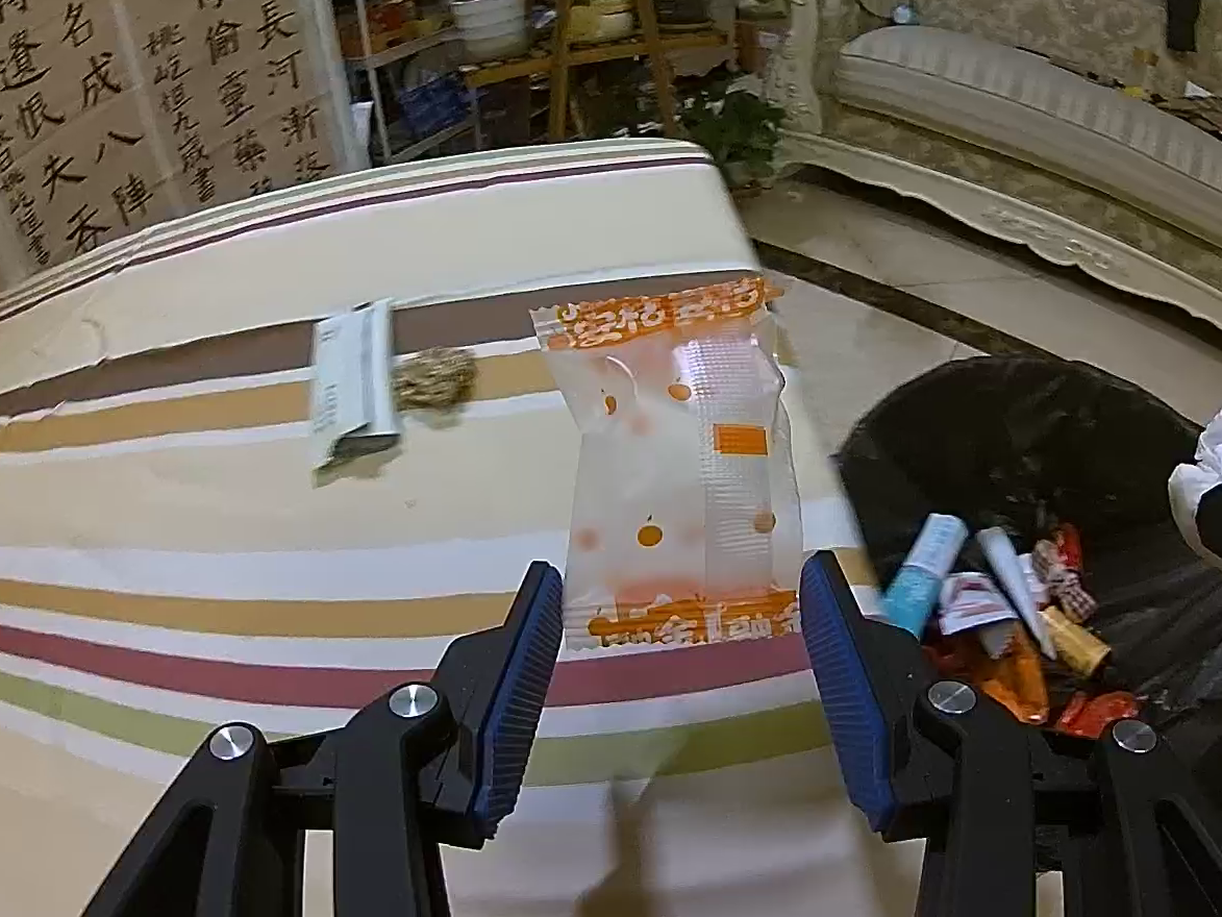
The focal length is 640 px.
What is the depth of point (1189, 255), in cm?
108.5
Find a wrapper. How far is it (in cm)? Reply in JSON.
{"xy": [678, 470], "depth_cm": 11.3}
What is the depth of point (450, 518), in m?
0.18
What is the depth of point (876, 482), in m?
0.29
